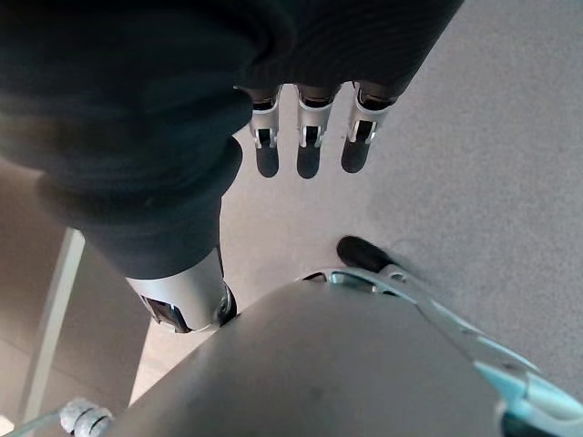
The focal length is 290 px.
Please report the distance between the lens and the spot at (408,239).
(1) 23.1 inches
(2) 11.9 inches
1
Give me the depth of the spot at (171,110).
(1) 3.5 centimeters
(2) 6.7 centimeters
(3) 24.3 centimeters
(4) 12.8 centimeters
2
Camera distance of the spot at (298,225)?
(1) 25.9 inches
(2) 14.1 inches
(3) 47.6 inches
1
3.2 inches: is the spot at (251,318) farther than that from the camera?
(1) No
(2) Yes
2
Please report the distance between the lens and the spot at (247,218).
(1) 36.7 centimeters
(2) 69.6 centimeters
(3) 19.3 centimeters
2
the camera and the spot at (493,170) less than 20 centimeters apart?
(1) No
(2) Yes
1
